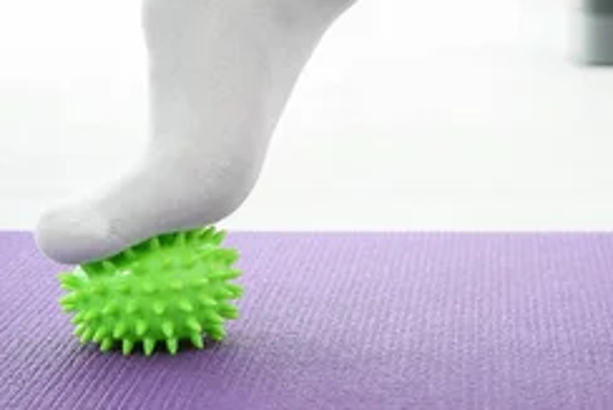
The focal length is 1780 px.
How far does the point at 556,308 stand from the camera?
1.07m

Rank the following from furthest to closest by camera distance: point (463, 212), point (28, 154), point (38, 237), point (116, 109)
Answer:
point (116, 109) → point (28, 154) → point (463, 212) → point (38, 237)

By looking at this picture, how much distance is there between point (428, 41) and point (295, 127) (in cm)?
84

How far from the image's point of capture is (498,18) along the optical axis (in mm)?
3049

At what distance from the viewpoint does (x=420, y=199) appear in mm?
1502

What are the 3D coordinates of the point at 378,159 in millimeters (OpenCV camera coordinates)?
(69, -44, 1717)

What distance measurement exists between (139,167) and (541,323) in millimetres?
249

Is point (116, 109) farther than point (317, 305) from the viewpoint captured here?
Yes

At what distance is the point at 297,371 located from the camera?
3.08ft

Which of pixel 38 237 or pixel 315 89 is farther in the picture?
pixel 315 89

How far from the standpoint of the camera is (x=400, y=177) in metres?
1.62

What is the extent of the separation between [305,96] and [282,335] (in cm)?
117

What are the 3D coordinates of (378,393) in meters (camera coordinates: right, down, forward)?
(0.04, 0.09, 0.89)

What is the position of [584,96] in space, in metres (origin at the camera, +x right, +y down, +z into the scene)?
(0.33, -0.13, 2.13)

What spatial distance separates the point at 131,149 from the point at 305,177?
0.25 metres

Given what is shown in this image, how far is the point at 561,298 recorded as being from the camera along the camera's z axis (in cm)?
110

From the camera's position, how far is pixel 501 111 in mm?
2015

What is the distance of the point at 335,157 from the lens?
1.74 metres

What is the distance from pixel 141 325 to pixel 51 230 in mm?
74

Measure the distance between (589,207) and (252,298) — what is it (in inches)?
16.7

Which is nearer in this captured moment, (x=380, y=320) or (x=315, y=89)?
(x=380, y=320)

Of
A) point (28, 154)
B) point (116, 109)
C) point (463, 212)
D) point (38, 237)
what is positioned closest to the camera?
point (38, 237)

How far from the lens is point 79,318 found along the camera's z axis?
39.7 inches
